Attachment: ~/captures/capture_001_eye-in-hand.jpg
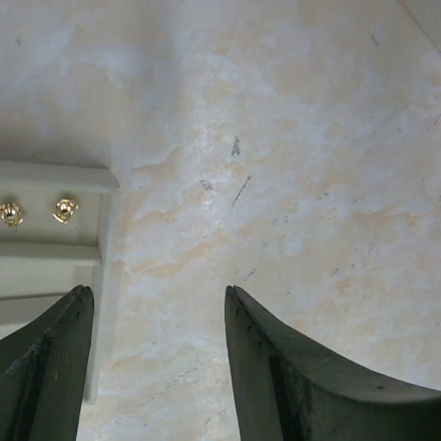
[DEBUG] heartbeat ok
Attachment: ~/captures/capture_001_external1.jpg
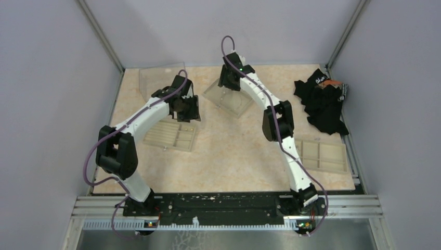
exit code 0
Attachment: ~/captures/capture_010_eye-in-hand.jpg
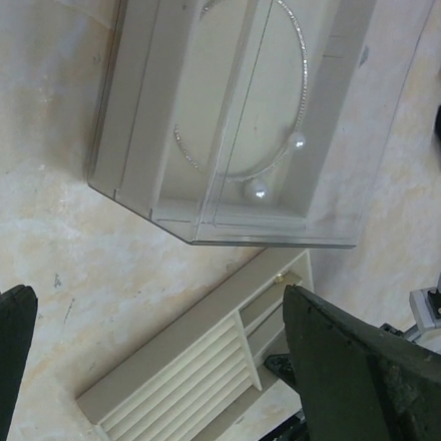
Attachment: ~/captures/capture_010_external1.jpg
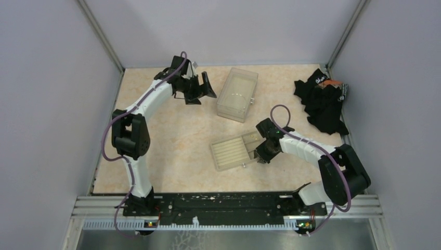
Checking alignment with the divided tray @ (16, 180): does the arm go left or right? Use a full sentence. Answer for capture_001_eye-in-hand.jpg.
With respect to the fingers, the divided tray @ (16, 180) is located on the left.

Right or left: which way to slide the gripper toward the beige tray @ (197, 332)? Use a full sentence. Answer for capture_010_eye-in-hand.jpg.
With the gripper as reference, the beige tray @ (197, 332) sits to the right.

